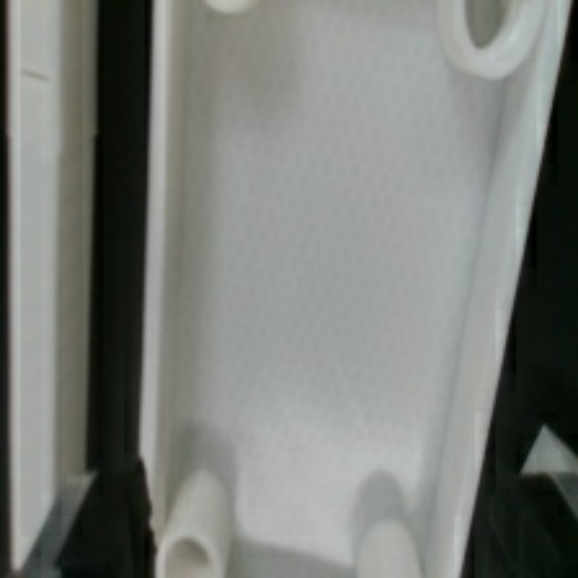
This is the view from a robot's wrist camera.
the surface at 452,215 distance from lens	188 millimetres
range offset the surface at 130,313 behind the surface at 169,230	28 millimetres
depth at the surface at 6,468	225 millimetres
the surface at 305,411 observed depth	208 millimetres
the surface at 246,197 depth	190 millimetres
